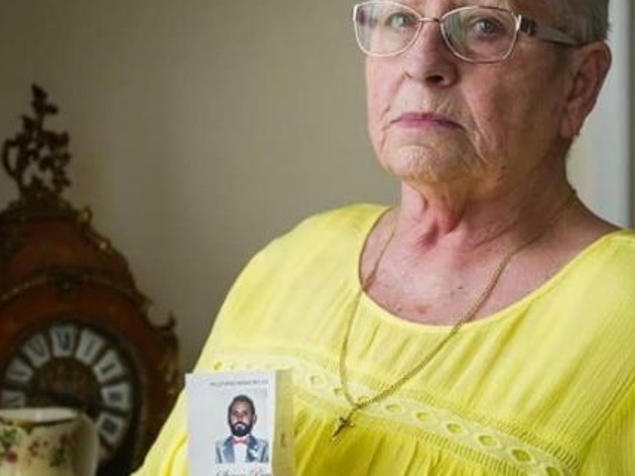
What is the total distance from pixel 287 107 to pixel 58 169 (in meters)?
0.48

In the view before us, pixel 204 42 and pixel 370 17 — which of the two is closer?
pixel 370 17

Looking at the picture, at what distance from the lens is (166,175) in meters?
2.63

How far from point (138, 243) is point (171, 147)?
0.18 m

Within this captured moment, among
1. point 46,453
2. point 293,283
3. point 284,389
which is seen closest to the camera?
point 284,389

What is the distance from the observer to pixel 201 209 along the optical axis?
2643 millimetres

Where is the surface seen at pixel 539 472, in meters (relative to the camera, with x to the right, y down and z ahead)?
(0.19, 0.20, 1.31)

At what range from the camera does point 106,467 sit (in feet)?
7.53

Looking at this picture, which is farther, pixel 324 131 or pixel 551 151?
pixel 324 131

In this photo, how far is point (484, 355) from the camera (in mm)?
1371

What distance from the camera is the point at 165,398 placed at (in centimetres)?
231

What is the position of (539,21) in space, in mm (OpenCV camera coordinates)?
(204, -200, 1396)

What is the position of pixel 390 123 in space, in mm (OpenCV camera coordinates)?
(69, -108, 1427)

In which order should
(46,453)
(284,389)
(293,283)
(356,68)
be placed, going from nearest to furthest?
(284,389) → (293,283) → (46,453) → (356,68)

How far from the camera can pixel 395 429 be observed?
1373 mm

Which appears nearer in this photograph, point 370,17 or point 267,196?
point 370,17

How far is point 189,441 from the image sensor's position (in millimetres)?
1324

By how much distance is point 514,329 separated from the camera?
1379 millimetres

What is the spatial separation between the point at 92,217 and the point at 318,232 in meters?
1.00

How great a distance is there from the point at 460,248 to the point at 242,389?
11.6 inches

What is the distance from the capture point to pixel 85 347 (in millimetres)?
2305

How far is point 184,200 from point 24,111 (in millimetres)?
318

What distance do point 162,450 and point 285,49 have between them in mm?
1180
